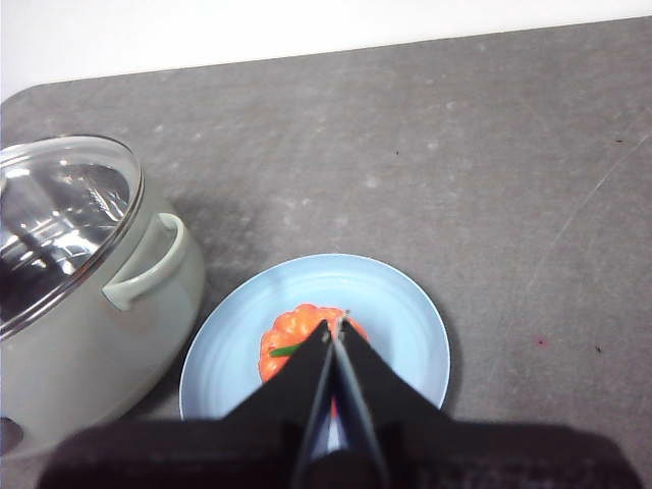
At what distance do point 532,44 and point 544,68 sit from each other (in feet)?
0.23

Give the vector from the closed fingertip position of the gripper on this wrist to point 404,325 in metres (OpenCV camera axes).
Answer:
(0.056, 0.039, 0.230)

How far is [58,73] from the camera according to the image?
0.90m

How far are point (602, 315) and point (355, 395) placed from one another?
318mm

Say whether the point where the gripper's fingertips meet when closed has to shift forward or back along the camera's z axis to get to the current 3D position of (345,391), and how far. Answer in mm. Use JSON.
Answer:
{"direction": "back", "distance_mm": 33}

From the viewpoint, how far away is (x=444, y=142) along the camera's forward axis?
524 millimetres

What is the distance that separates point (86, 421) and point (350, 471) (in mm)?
304

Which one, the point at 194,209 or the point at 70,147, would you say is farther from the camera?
the point at 194,209

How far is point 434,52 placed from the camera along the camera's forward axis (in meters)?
0.68

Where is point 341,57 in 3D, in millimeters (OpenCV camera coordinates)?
(12, -294, 729)

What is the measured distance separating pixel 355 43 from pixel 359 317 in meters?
0.53

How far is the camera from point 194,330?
405 mm

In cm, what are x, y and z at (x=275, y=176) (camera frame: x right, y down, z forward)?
(-7.0, -7.9, 54.6)

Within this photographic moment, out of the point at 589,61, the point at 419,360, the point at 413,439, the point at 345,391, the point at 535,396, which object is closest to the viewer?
the point at 413,439

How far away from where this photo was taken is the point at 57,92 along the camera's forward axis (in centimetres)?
87.4

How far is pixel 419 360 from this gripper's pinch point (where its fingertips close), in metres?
0.23

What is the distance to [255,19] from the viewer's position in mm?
746

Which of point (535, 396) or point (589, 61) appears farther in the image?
point (589, 61)

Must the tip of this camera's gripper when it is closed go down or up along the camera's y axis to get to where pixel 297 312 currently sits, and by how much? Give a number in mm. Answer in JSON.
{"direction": "down", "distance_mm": 24}

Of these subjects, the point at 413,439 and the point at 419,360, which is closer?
the point at 413,439

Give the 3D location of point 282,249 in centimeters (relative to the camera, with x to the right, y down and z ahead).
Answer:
(-5.1, 0.6, 45.8)

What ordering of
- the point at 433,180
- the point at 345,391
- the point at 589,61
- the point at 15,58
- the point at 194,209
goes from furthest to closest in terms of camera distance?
the point at 15,58
the point at 589,61
the point at 194,209
the point at 433,180
the point at 345,391

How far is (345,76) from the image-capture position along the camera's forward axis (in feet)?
2.23

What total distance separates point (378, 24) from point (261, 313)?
0.52 meters

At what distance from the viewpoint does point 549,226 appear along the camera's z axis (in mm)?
407

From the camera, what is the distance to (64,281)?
0.908ft

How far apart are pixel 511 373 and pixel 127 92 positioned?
2.526ft
